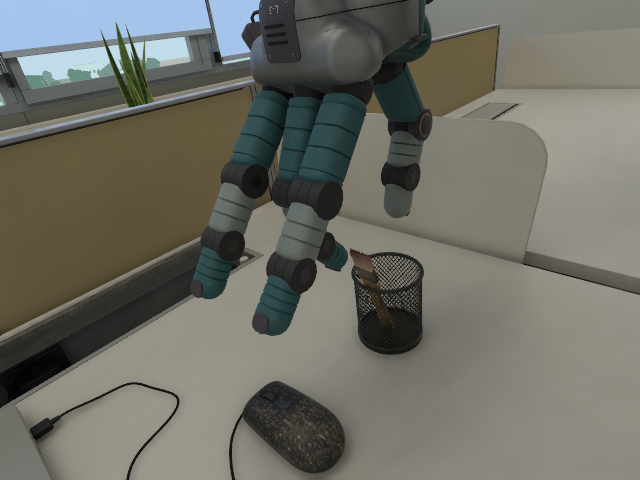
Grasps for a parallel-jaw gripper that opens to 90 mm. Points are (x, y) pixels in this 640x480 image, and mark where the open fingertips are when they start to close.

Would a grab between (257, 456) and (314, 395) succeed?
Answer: Yes

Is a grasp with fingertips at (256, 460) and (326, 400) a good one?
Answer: Yes

